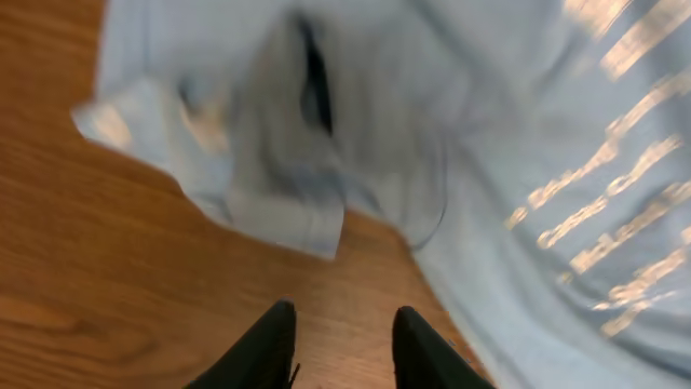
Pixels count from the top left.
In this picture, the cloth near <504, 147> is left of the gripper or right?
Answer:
right
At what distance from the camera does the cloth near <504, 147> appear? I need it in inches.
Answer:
6.4 inches
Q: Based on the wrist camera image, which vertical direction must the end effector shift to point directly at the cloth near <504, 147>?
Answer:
up
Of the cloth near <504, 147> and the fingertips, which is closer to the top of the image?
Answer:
the cloth near <504, 147>
